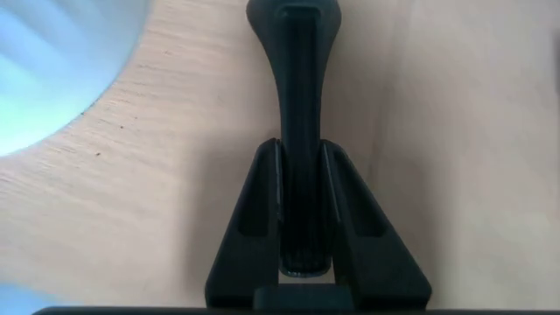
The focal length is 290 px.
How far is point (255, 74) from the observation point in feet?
0.486

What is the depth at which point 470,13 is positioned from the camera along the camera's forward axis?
154 mm

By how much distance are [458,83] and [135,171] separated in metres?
0.162

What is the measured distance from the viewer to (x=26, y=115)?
0.138m

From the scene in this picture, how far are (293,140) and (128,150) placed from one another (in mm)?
83

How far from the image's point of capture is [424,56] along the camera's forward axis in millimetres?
147

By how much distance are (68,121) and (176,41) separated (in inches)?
2.76

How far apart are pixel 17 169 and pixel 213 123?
0.099 m

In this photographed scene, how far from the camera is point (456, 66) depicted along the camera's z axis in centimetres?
14.3

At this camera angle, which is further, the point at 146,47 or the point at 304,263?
the point at 146,47

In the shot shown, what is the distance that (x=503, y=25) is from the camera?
149 mm

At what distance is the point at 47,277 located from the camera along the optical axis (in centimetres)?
14.0

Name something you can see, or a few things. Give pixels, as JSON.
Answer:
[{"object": "handle", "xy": [297, 88]}]

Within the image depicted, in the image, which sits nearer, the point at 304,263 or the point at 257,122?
the point at 304,263

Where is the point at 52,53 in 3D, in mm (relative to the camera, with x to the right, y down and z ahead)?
(-105, -48, 133)

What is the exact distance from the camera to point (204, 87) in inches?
5.81

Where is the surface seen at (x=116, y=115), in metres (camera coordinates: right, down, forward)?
(-0.082, -0.021, 0.145)

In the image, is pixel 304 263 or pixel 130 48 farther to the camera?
pixel 130 48
